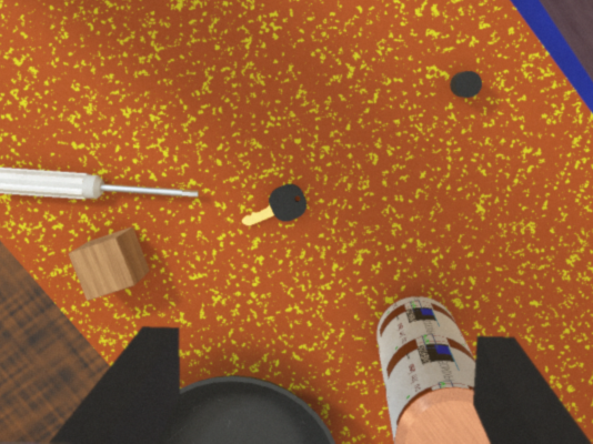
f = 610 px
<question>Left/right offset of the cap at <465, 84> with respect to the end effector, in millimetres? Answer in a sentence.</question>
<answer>In the left-right direction, the cap at <465, 84> is displaced from the claw by 81 millimetres right.</answer>
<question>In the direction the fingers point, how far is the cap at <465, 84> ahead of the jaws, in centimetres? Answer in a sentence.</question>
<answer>Measured along the approach axis, the fingertips are short of the cap at <465, 84> by 22.9 centimetres.</answer>
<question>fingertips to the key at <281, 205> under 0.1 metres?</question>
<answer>no</answer>
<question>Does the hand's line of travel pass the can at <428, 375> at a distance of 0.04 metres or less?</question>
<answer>no</answer>
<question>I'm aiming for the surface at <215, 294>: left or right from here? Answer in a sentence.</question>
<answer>Aligning the TCP with the surface at <215, 294> requires a shift to the left.</answer>
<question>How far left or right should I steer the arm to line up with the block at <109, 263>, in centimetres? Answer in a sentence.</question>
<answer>I need to move sideways to line up with the block at <109, 263>, and the move is 13.6 centimetres left.</answer>
